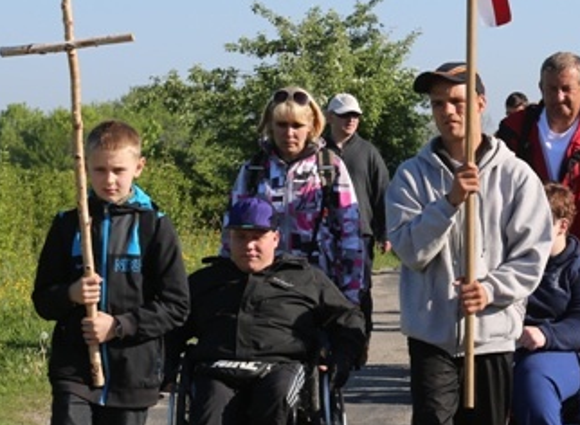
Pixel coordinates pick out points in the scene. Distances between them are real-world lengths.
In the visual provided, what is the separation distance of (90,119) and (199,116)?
122ft

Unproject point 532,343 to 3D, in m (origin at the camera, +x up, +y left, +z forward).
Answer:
(-0.54, -1.01, 8.11)

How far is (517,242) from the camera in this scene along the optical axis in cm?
709

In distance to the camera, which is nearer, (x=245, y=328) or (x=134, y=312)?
(x=134, y=312)

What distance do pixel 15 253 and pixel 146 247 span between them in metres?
17.7

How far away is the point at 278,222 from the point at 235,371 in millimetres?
1357

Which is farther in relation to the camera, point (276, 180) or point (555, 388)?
point (276, 180)

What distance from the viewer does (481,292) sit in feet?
22.4

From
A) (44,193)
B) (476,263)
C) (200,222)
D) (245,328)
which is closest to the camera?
(476,263)

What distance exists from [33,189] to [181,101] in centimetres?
980

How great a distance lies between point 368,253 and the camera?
35.7 ft

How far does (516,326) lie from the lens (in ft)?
23.5

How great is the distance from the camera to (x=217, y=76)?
37.7m

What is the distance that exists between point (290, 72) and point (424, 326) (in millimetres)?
30098

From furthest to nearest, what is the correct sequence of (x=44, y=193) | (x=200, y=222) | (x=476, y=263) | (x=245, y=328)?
(x=200, y=222) > (x=44, y=193) > (x=245, y=328) > (x=476, y=263)

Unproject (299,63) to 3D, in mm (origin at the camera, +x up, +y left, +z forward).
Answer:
(2812, -187, 36783)

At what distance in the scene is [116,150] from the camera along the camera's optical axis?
22.8 ft

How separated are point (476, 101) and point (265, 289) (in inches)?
88.7

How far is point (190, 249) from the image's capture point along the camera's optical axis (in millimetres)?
25365

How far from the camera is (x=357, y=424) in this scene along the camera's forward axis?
11.2 meters

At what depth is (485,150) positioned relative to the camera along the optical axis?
707 cm

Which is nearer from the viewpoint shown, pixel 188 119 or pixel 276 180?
pixel 276 180

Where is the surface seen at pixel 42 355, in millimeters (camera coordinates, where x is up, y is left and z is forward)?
(-1011, 1750, 13809)
